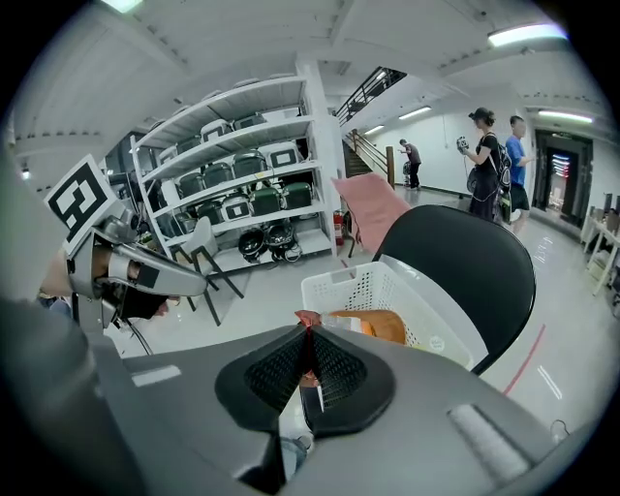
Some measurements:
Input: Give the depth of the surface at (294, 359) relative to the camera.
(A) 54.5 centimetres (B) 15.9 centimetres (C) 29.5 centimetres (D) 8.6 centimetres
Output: (D) 8.6 centimetres
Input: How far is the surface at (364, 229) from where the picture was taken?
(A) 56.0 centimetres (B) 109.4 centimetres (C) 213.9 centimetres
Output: (B) 109.4 centimetres
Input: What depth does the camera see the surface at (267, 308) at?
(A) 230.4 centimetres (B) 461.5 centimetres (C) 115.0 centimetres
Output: (C) 115.0 centimetres
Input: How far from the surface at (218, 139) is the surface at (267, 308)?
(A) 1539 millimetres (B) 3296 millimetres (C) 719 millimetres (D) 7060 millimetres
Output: (A) 1539 millimetres
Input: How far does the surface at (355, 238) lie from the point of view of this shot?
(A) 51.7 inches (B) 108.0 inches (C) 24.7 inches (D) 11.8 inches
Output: (A) 51.7 inches
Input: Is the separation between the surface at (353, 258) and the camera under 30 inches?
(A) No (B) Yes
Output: (A) No
